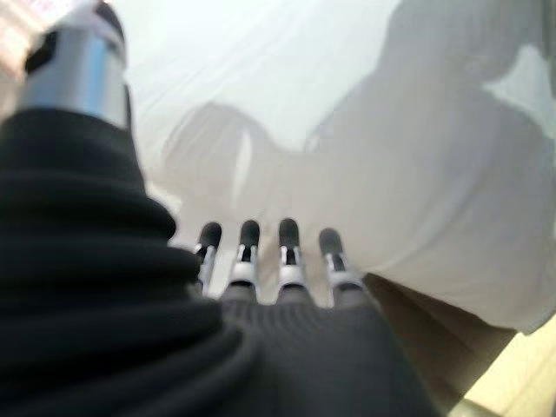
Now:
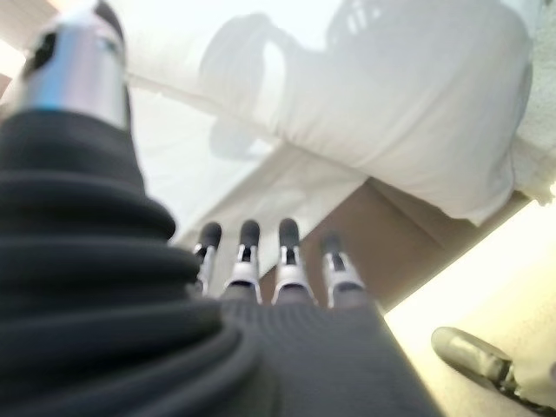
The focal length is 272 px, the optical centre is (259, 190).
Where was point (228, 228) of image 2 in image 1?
hidden
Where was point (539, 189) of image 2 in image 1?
out of view
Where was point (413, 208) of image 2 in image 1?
[451, 319]
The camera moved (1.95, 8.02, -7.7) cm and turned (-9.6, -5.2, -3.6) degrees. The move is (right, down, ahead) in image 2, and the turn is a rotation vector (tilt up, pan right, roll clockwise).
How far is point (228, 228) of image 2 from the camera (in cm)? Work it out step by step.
In image 1: hidden, so can't triangulate
Estimated depth ≈ 45.3 cm
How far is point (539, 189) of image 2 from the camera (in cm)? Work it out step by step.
In image 1: out of view, so can't triangulate
Estimated depth ≈ 35.9 cm
